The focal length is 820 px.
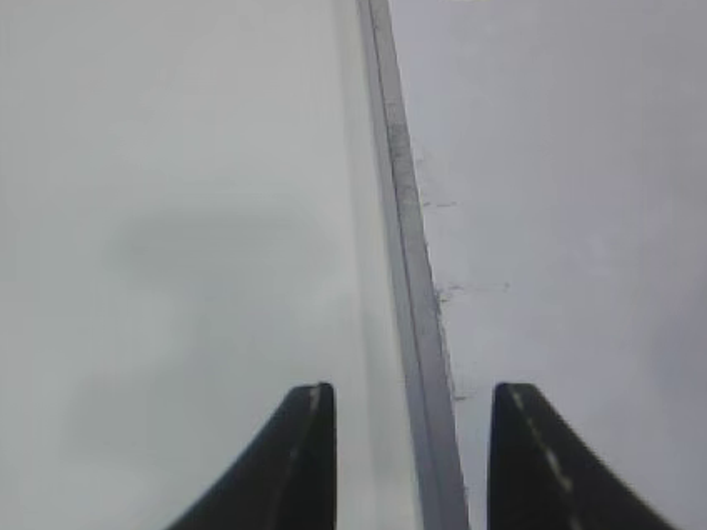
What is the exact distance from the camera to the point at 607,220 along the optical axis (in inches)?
14.58

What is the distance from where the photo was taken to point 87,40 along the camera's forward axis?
47.6cm

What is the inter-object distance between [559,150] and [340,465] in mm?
189

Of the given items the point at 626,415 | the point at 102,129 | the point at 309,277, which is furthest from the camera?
the point at 102,129

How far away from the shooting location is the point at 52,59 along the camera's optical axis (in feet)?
1.534

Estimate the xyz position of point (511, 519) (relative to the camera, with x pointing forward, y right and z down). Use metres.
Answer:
(0.102, 0.019, 0.031)

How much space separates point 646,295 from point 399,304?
10.5cm

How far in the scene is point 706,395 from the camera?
0.317m

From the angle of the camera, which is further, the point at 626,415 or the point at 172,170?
the point at 172,170

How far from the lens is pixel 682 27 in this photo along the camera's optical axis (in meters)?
0.444

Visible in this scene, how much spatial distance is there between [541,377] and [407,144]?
142mm

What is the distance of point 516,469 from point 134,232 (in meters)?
0.319

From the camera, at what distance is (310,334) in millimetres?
349

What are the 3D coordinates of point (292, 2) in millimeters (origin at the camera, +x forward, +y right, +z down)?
(484, -36, -156)

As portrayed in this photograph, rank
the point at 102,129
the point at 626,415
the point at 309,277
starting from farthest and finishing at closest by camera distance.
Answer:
the point at 102,129 → the point at 309,277 → the point at 626,415

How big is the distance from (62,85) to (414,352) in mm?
254

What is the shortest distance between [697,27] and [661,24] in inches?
0.77

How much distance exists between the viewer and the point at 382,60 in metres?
0.447

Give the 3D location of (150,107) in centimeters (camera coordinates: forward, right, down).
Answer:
(43.9, -10.7, -8.4)

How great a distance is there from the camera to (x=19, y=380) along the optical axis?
13.67 inches

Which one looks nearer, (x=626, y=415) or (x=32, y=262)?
(x=626, y=415)

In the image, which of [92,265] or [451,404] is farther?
[92,265]

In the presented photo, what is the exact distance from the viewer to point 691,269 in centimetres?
35.2
